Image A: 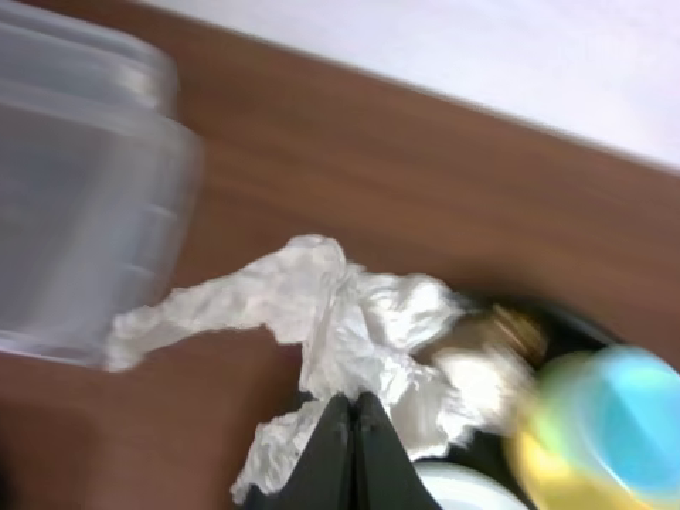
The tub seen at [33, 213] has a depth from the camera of 33 centimetres.
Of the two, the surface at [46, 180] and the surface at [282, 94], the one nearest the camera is the surface at [46, 180].
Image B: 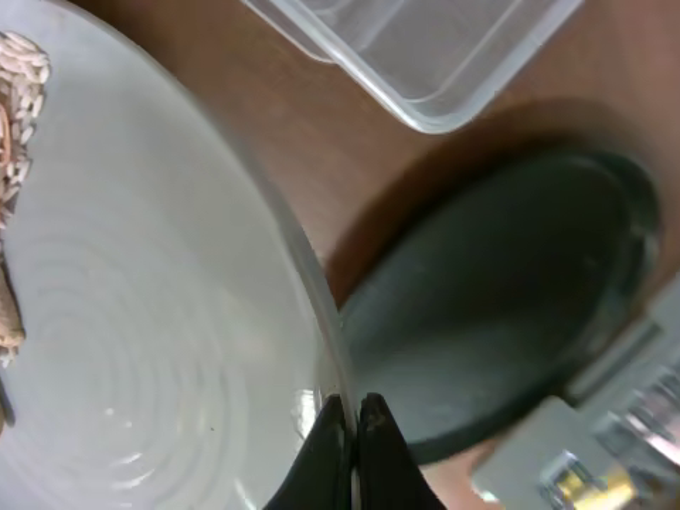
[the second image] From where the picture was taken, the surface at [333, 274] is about 31 centimetres away.
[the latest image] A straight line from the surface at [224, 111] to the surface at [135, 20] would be 5 centimetres long.
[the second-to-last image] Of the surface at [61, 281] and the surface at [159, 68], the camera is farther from the surface at [159, 68].
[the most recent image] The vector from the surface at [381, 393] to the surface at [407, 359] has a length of 4 centimetres.
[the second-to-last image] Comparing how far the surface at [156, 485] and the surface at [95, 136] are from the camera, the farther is the surface at [95, 136].
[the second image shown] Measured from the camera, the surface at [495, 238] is 35 centimetres away.
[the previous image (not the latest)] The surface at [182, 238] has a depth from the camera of 35 centimetres.
